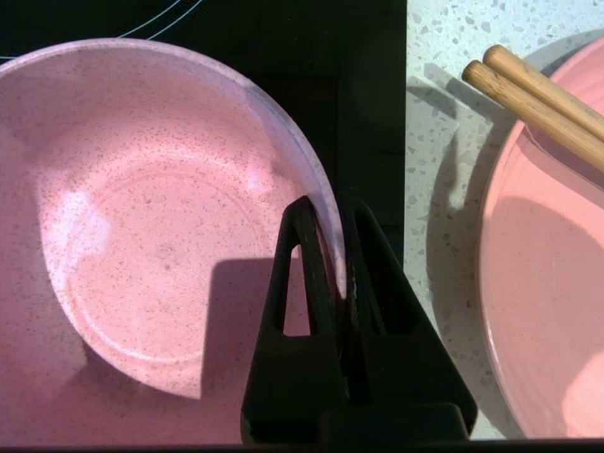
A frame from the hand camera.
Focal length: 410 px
Seen from the camera, of the point at [504, 95] and the point at [536, 212] the further one is the point at [536, 212].
The distance between the lens and the matte pink round bowl @ [99, 240] is 14.5 cm.
The point at [433, 177] is at a depth of 15.4 cm.
The point at [93, 195] lies at roughly 14.4 cm from the camera.
The distance between the lens and the point at [71, 357] is 13.7 cm.
In this image, the depth of the point at [437, 168] is roughly 15.5 cm.
The point at [501, 206] sits 14.6 cm from the camera.
